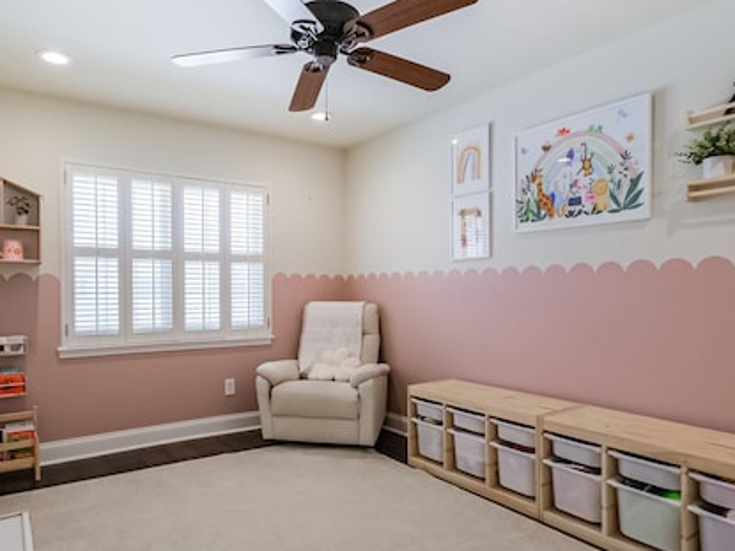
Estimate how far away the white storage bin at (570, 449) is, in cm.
259.4
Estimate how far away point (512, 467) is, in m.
2.87
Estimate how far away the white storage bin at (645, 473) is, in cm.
229.2
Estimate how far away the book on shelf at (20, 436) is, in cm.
329.9
